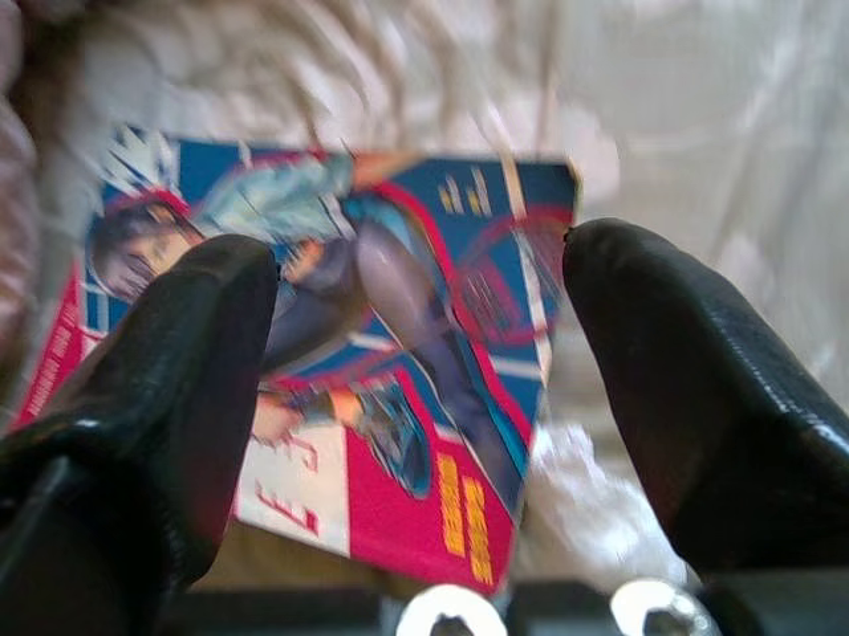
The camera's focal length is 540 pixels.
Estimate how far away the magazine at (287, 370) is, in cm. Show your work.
Physical size: about 13.9 cm
Endpoints: (255, 523), (333, 152)
Size in pixels = sqrt((333 - 255)^2 + (523 - 152)^2) = 379 px
Distance = focal length * physical size / size in pixels = 540 * 13.9 / 379 = 19.8 cm
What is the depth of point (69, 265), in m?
0.227
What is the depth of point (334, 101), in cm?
23.2
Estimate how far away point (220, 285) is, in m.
0.070
